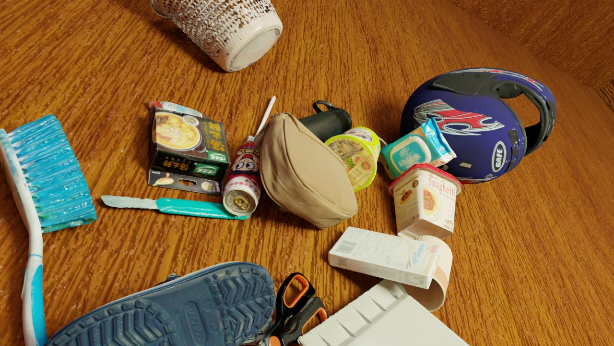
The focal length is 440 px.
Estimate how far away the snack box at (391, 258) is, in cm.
68.3
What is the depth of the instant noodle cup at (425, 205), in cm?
84.1
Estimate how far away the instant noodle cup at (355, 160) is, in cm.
84.7
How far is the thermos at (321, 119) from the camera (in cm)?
84.5
